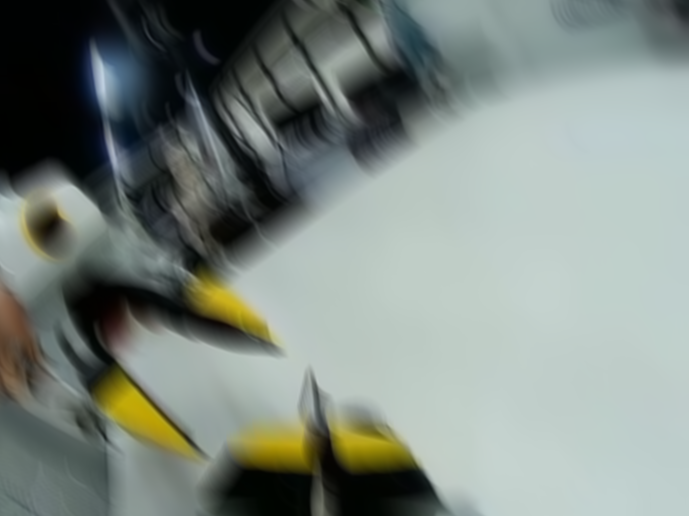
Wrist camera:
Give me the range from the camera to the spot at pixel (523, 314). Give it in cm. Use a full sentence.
From the viewpoint of this photo, the spot at pixel (523, 314) is 17.8 centimetres away.
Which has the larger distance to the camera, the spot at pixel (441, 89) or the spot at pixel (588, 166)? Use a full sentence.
Between the spot at pixel (441, 89) and the spot at pixel (588, 166), the one lying at greater depth is the spot at pixel (441, 89).
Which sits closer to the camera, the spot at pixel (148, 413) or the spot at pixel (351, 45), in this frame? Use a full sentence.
The spot at pixel (148, 413) and the spot at pixel (351, 45) differ in depth, and the closer of them is the spot at pixel (148, 413).
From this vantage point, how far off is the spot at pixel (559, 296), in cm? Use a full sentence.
Seen from the camera, the spot at pixel (559, 296) lies at a depth of 17.1 centimetres.
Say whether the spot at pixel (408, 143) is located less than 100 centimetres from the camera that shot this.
yes
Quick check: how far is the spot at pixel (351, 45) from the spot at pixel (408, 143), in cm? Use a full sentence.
Taking depth into account, the spot at pixel (351, 45) and the spot at pixel (408, 143) are 345.8 centimetres apart.
